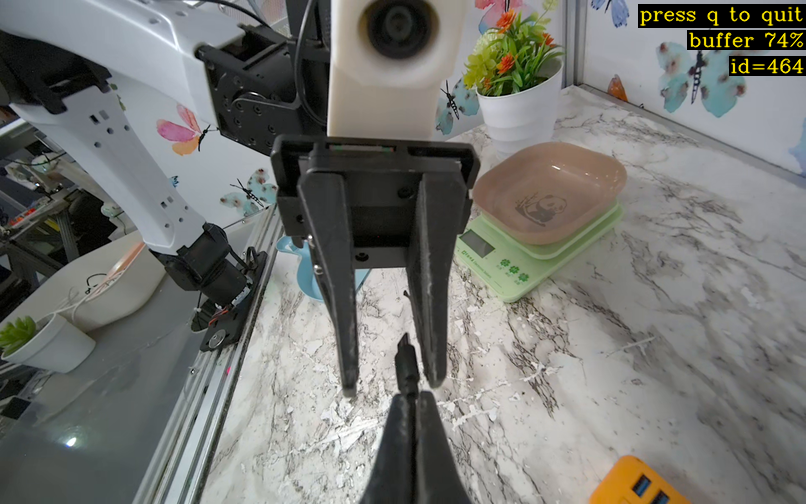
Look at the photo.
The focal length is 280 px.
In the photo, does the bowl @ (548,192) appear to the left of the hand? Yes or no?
No
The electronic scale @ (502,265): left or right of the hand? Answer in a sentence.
That's right.
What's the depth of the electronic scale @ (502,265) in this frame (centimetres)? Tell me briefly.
33.6 centimetres, roughly.
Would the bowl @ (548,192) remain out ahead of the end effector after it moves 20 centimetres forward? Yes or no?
Yes
